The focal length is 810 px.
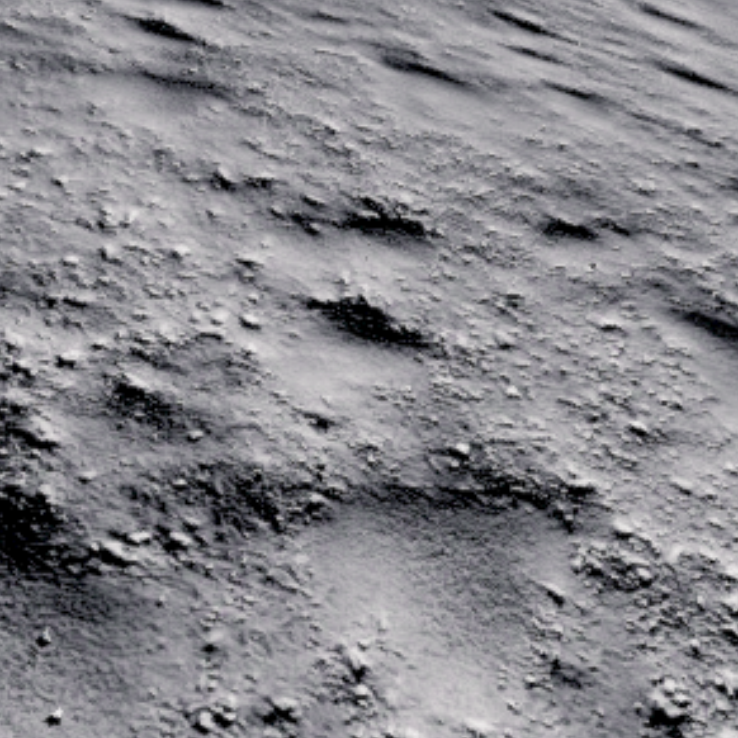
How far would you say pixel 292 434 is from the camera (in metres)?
3.51

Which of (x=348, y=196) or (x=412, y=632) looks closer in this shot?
(x=412, y=632)

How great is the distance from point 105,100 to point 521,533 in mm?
4067

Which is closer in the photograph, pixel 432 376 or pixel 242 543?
pixel 242 543

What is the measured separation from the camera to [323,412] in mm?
3647

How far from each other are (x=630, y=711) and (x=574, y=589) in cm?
45

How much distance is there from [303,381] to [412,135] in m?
3.06

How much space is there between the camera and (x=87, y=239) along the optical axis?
13.9 ft

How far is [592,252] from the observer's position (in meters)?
5.28

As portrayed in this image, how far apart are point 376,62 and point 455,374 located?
14.3ft

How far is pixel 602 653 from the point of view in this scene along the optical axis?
3.02 metres

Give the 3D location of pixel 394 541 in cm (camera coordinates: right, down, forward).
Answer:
(10, 62, 321)

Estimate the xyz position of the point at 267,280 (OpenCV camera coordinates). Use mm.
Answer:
(-528, -487, 4303)

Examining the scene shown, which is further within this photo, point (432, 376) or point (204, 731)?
point (432, 376)

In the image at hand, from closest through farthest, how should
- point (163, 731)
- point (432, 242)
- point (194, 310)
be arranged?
point (163, 731) → point (194, 310) → point (432, 242)

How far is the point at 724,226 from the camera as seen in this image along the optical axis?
19.8ft

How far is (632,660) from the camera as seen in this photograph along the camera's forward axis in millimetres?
3021

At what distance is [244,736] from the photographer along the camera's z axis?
2594 millimetres

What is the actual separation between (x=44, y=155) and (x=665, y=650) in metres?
4.08

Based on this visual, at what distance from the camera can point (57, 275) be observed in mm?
3978

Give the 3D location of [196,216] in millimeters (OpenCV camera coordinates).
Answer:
(-978, -884, 4614)

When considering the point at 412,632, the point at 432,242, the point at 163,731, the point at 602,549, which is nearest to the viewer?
the point at 163,731

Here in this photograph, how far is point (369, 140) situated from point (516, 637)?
3916mm
